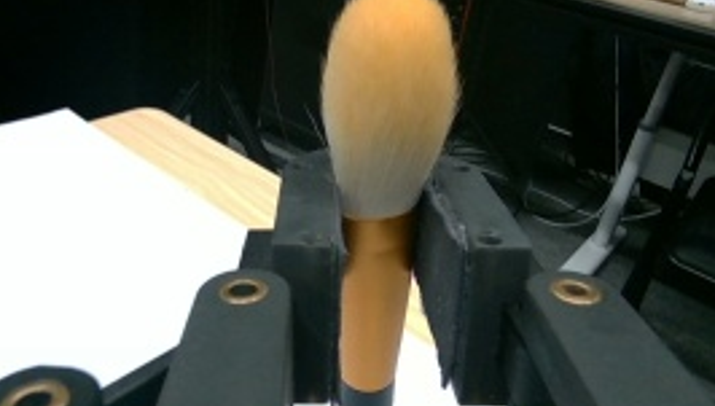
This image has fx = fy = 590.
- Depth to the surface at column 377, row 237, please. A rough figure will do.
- 10 centimetres.
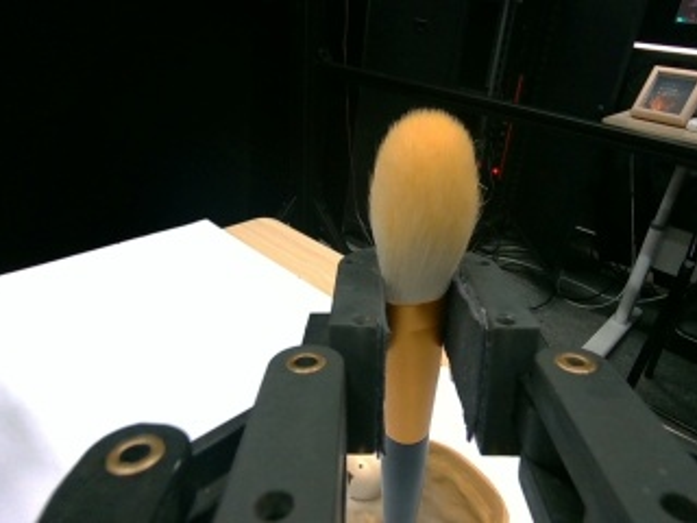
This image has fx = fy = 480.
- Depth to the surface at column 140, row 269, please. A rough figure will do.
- 54 centimetres.
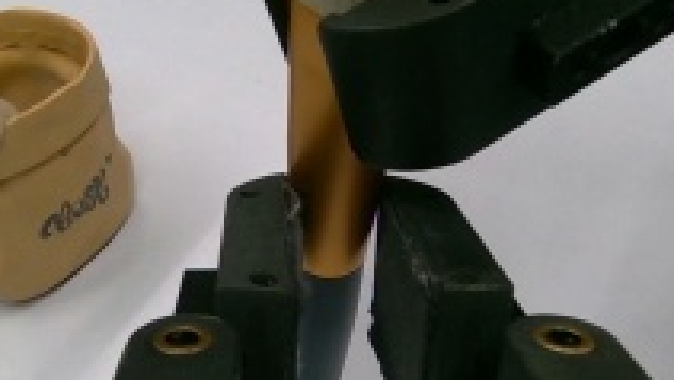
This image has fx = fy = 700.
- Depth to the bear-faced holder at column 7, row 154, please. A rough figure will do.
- 21 centimetres.
